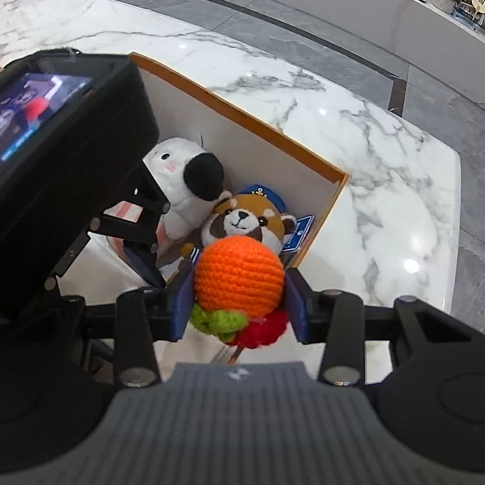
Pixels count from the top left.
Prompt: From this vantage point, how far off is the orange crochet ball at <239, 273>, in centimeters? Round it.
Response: About 12 centimeters.

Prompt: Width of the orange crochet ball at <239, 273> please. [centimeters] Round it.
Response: About 3 centimeters.

